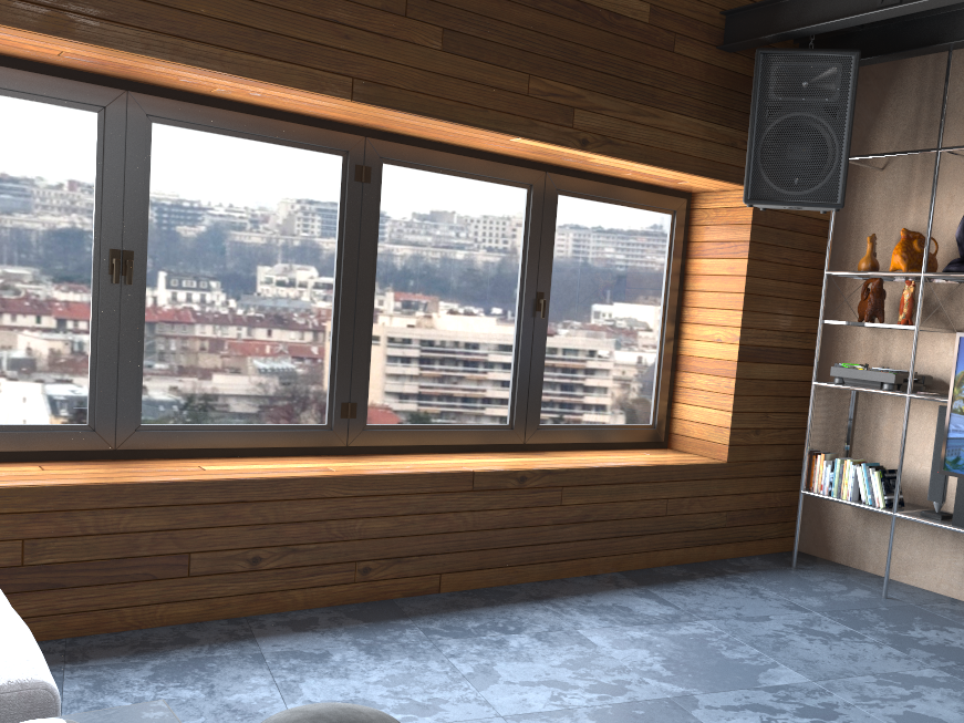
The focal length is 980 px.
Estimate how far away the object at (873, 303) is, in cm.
499.8
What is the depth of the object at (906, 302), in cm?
484.3
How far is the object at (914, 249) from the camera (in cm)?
478.7
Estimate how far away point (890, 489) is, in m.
4.827
